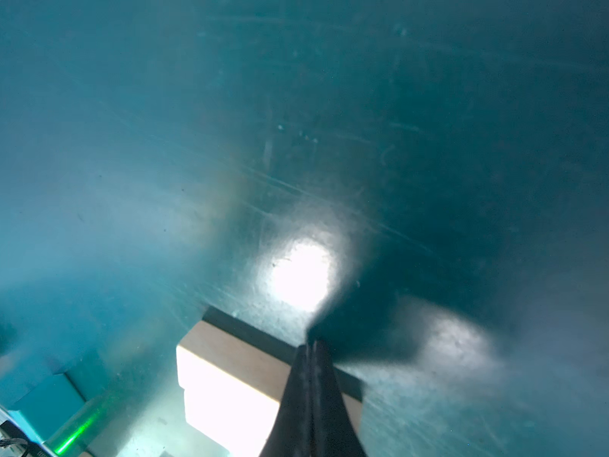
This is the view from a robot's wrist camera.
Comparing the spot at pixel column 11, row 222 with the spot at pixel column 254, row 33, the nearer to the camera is the spot at pixel column 254, row 33.
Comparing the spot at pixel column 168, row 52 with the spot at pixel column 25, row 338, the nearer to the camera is the spot at pixel column 168, row 52.
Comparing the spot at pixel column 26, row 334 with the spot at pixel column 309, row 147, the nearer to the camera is the spot at pixel column 309, row 147.
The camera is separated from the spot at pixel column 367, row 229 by 0.07 meters.
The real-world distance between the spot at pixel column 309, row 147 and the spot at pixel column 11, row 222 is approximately 0.20 meters.
